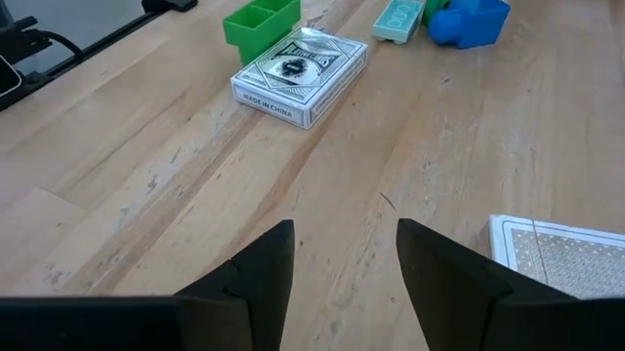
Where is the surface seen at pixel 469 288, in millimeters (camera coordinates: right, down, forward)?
(31, 23, 63)

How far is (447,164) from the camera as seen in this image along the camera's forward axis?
19.4cm

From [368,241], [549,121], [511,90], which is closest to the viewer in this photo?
[368,241]

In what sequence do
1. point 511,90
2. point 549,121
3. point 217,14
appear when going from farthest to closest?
1. point 217,14
2. point 511,90
3. point 549,121

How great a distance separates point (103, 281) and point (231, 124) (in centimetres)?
12.0

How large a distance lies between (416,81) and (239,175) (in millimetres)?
157

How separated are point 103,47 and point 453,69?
315 millimetres

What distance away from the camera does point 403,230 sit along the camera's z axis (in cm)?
9.8

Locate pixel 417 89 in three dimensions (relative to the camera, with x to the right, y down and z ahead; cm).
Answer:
(7.9, -6.7, 24.1)

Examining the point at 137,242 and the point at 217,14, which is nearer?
the point at 137,242

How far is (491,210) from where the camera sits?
0.173 meters

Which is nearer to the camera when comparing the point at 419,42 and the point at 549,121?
the point at 549,121

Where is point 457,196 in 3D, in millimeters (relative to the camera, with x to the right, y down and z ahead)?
(82, 11, 179)

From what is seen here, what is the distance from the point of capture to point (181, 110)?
231 mm

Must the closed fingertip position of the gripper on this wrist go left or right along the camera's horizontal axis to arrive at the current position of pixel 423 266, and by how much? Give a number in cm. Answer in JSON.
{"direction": "right", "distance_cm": 1.8}

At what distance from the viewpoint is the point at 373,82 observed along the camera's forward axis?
0.812ft

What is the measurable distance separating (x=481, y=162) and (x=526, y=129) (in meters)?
0.050

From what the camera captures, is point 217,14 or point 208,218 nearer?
point 208,218

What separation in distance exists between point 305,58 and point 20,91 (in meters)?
0.221

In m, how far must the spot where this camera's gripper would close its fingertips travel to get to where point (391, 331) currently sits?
0.060

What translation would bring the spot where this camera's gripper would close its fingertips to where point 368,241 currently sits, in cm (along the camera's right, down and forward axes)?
(1.8, 1.5, 5.4)

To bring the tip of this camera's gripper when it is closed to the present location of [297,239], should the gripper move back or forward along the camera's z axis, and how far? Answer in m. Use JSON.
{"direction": "forward", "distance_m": 0.055}

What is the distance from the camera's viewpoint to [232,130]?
21.7 cm

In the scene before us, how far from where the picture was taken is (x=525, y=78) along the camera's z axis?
0.811 feet

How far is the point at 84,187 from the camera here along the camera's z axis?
18.8 cm

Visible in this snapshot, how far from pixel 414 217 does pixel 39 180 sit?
227 mm

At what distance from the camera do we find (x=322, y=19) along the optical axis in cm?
31.4
